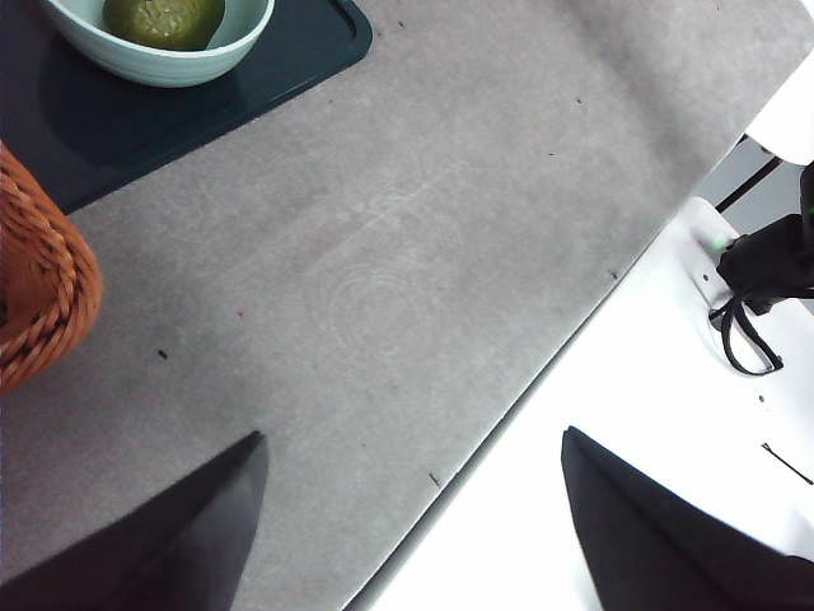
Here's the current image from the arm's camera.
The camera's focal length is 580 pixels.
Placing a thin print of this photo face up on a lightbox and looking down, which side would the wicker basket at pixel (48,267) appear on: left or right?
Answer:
left
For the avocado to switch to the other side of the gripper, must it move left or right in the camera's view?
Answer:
right
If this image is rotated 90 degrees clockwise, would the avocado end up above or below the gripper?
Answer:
above
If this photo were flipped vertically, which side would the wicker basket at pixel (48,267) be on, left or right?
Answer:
left
